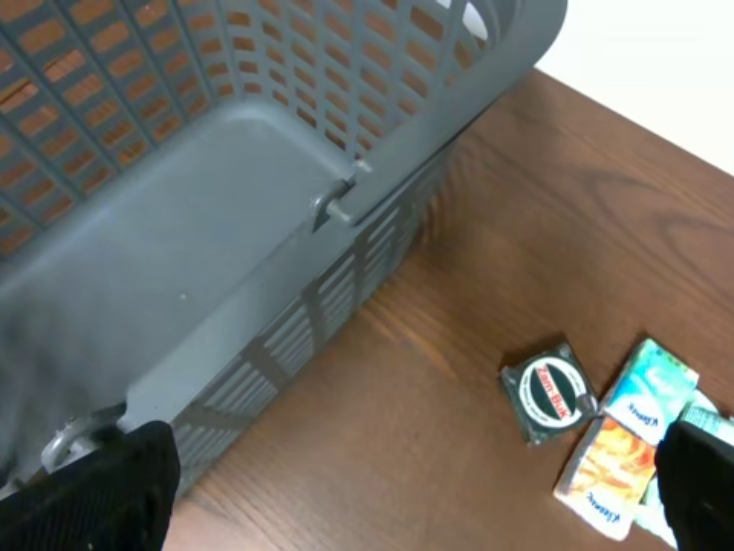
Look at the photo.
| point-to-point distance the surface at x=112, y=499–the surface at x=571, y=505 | 36.3 cm |
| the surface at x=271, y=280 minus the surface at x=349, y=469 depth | -23.4 cm |
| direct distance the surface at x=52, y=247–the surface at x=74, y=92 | 13.3 cm |
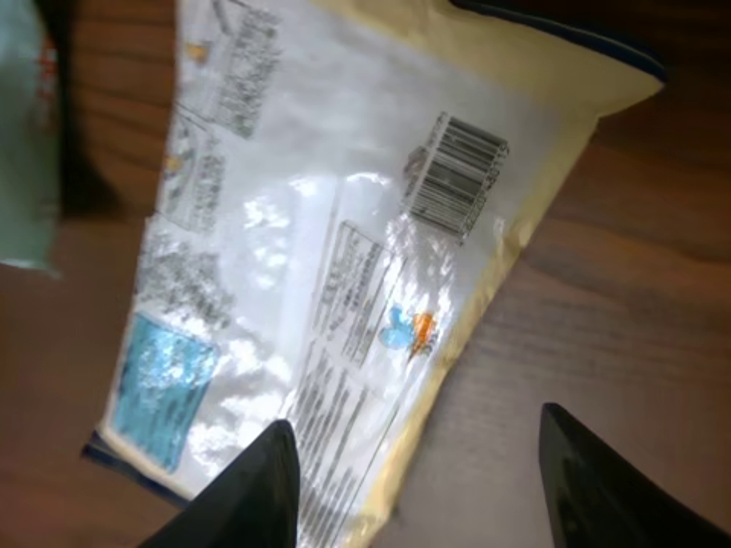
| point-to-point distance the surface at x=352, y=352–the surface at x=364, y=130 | 8.1 cm |
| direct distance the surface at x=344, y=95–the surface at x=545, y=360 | 11.2 cm |
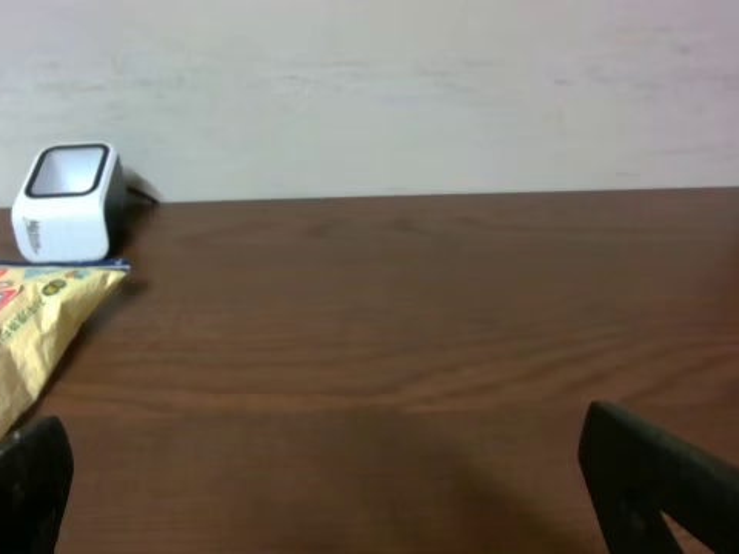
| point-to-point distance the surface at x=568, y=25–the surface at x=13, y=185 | 66.0 cm |
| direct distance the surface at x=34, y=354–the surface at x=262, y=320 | 16.3 cm |
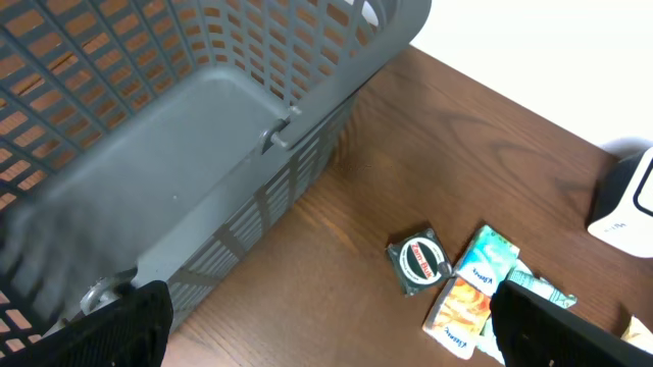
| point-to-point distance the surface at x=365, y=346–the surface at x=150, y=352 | 33.7 cm |
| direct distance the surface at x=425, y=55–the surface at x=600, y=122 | 27.7 cm |
